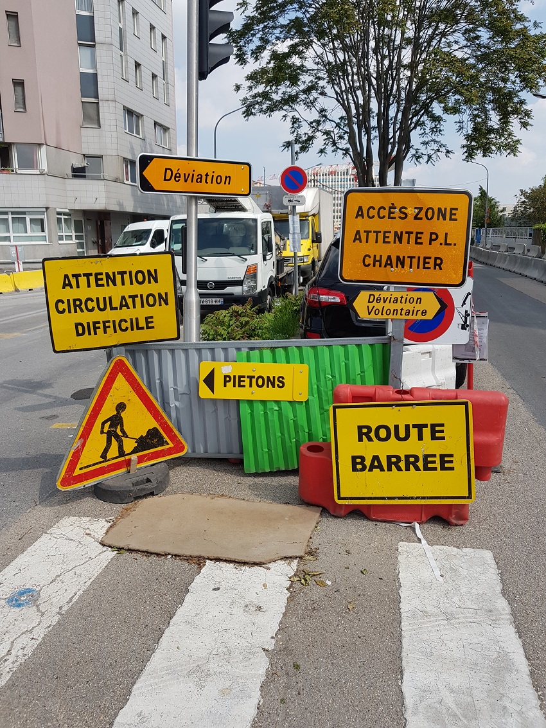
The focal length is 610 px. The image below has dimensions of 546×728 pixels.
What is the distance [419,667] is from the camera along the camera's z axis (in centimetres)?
288

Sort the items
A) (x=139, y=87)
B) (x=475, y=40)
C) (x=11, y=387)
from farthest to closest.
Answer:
1. (x=139, y=87)
2. (x=475, y=40)
3. (x=11, y=387)

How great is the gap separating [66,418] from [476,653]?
5.38 metres

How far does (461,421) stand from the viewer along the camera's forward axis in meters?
4.28

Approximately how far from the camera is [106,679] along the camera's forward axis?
284 cm

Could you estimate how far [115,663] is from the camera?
116 inches

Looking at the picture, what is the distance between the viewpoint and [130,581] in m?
3.65

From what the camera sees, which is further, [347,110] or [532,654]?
[347,110]

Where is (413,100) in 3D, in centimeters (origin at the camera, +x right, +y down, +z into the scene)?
(429, -801, 1862)

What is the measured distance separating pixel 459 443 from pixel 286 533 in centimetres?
136

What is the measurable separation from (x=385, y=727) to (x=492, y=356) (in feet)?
27.9

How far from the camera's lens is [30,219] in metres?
34.8

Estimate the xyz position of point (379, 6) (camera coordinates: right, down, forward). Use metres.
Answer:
(2.84, -9.56, 16.36)

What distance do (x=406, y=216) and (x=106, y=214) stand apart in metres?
39.9

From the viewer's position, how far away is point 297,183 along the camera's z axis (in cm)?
1234

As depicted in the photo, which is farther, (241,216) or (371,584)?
(241,216)

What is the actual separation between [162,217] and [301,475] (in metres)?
46.7

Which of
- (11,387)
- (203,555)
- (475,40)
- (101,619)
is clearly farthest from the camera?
(475,40)

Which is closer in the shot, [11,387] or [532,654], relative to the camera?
[532,654]

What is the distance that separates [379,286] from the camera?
18.1 feet

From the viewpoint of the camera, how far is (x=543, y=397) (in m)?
7.69

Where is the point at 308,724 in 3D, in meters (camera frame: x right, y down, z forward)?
(0.15, 1.52, 2.57)

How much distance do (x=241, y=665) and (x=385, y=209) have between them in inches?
132
